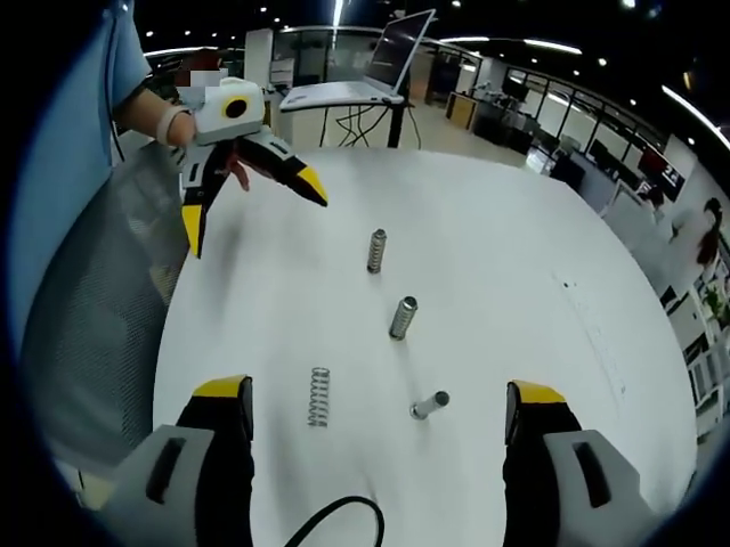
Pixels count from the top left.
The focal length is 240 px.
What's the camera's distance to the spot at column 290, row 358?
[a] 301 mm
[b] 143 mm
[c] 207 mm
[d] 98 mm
c

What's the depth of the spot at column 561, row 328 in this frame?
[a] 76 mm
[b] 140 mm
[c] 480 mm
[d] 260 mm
d

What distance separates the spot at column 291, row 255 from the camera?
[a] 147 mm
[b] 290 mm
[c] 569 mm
b

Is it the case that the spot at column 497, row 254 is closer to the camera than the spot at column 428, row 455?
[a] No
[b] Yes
a

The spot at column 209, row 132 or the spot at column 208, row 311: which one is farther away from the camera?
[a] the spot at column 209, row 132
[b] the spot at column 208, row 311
b

